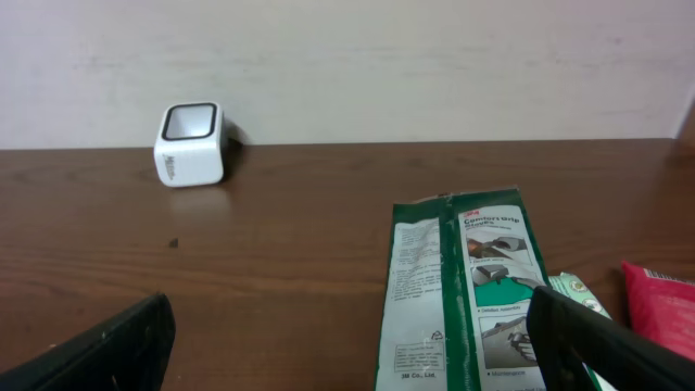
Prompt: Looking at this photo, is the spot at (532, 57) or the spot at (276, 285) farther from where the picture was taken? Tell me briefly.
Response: the spot at (532, 57)

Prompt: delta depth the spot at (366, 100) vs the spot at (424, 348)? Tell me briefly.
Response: Around 33.3 centimeters deeper.

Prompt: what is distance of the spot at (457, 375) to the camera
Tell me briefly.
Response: About 22.4 centimeters.

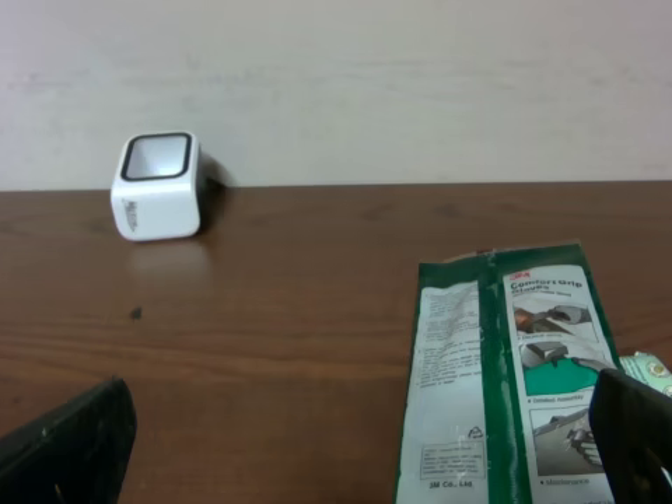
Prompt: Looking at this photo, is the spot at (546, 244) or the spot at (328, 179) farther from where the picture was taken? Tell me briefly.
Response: the spot at (328, 179)

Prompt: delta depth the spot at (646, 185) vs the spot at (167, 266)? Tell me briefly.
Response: Around 11.3 centimeters deeper.

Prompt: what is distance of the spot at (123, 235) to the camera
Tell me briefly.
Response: About 50.2 centimeters.

